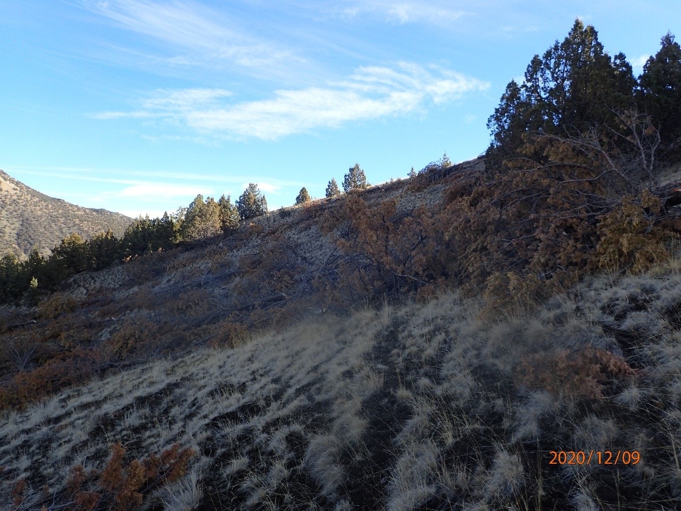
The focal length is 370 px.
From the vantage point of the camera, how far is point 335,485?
3.37 meters

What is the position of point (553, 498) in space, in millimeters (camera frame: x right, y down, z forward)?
(1418, 1619, 2453)

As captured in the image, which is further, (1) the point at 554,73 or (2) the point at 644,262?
(1) the point at 554,73

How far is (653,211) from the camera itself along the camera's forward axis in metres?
4.96

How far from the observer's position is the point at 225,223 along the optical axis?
3153 cm

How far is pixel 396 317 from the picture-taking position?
7.70 meters

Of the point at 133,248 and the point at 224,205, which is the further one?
the point at 224,205

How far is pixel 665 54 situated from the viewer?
12.8m

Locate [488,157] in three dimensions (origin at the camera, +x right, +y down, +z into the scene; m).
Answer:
(5.57, -3.70, 13.92)

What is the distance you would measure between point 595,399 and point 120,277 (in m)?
30.9

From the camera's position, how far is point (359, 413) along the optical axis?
14.3ft

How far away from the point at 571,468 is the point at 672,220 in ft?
13.9

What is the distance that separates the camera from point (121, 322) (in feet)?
57.5

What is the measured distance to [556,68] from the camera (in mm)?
11859

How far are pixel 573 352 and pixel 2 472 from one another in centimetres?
812

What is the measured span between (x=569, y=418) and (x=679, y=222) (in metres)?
3.72

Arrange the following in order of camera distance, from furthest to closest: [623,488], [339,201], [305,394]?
[339,201]
[305,394]
[623,488]

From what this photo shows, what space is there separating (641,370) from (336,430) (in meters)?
3.00

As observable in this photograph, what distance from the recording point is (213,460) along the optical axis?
175 inches

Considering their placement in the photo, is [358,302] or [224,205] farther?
[224,205]

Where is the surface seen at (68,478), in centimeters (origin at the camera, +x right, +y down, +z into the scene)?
(-350, 288, 475)

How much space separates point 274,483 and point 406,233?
295 inches

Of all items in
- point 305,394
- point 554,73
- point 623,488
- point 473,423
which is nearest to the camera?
point 623,488
